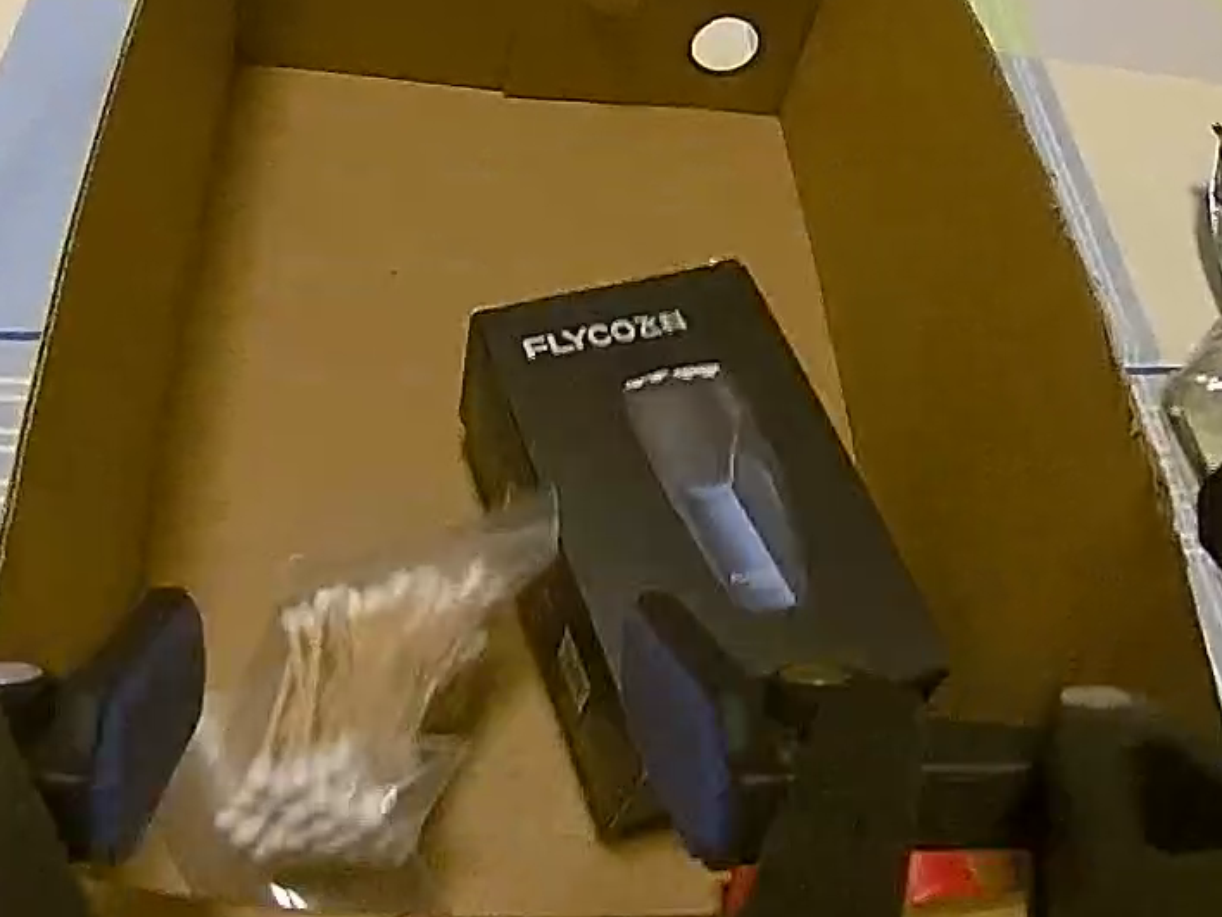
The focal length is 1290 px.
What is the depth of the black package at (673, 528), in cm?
31.3
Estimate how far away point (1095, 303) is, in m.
0.251
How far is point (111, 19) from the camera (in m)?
0.476
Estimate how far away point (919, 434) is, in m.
0.334
